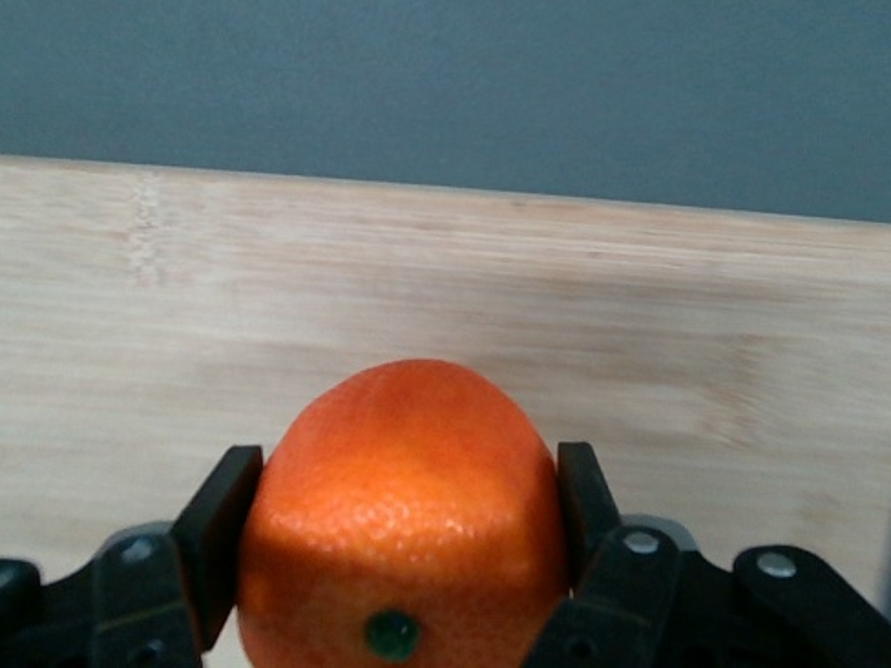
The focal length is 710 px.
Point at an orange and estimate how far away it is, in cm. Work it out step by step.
Position in the image: (404, 541)
Endpoints: (251, 513), (559, 513)
Span in the image = 559 - 251 = 308 px
Physical span ~ 6.0 cm
Distance from the camera = focal length * physical span / span in the image = 710 * 6.0 / 308 = 13.8 cm
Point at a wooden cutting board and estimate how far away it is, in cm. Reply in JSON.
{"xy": [88, 325], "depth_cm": 21.6}
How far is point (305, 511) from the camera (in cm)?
13.1
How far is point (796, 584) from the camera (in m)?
0.099
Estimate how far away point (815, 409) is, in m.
0.215
